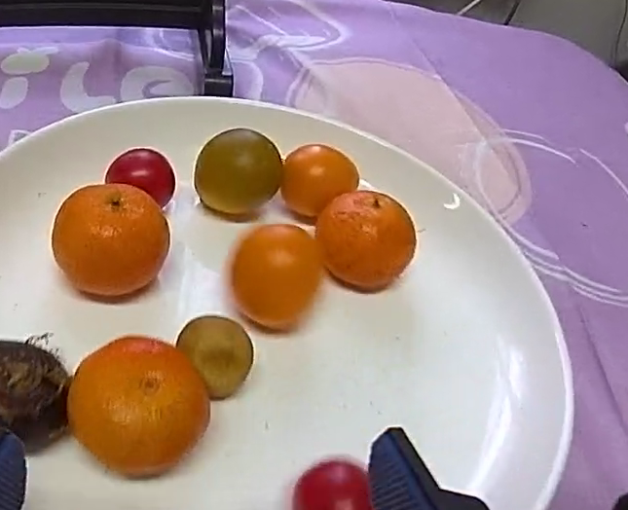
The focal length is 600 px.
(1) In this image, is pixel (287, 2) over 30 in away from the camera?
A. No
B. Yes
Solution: A
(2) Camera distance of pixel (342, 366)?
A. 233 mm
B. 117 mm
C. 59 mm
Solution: A
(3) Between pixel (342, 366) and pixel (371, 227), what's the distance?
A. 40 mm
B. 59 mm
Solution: B
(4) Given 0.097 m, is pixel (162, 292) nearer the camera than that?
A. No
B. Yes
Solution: A
